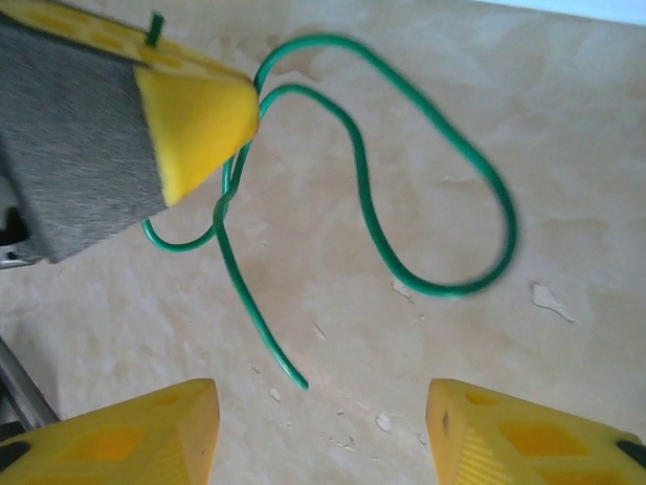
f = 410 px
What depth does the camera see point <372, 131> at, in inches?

~7.1 inches

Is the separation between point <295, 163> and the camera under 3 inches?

no

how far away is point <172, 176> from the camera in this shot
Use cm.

~10.4 centimeters

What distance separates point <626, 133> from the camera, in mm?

~133 millimeters

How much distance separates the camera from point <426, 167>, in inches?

~6.5 inches

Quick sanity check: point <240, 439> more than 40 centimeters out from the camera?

no

